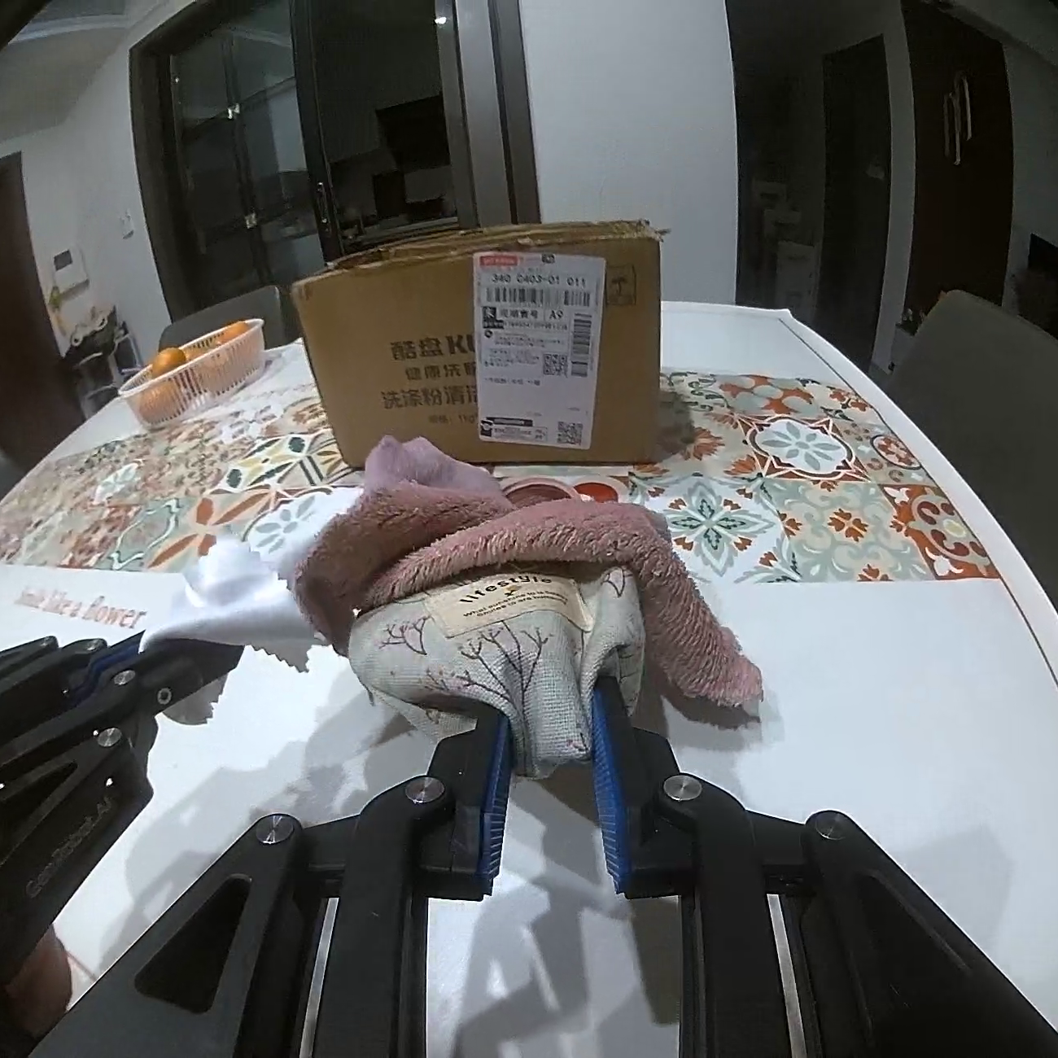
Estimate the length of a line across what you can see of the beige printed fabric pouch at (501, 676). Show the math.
True size ≈ 7.7 cm
Opposite edges: (360, 683), (643, 670)
Size in pixels = √((643 − 360)² + (683 − 670)²) = 283 px
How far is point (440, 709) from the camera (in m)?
0.12
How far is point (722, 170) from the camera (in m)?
1.05
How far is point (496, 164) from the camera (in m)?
1.20
